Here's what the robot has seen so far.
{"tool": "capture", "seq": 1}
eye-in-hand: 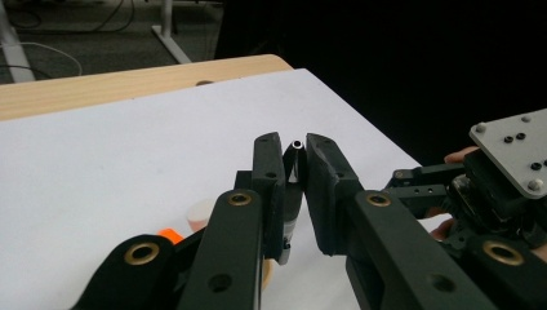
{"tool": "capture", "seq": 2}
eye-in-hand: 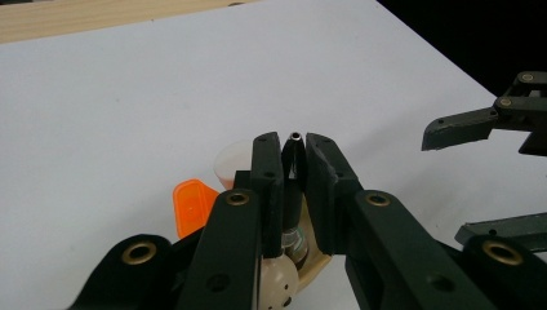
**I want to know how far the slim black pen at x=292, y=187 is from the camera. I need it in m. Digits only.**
0.114

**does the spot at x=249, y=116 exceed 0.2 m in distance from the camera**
yes

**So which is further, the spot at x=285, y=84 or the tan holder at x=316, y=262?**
spot at x=285, y=84

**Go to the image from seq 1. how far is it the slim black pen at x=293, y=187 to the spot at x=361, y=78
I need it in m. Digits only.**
0.995

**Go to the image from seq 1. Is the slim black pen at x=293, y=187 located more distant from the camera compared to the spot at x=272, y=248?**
yes

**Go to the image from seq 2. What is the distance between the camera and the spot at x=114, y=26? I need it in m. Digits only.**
0.348

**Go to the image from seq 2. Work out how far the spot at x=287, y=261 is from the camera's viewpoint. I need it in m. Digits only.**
0.120

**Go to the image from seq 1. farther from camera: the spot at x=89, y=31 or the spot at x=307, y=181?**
spot at x=89, y=31

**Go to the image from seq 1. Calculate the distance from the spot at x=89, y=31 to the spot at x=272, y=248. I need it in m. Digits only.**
1.948

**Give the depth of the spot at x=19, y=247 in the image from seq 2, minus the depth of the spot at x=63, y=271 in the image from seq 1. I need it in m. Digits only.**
-0.061

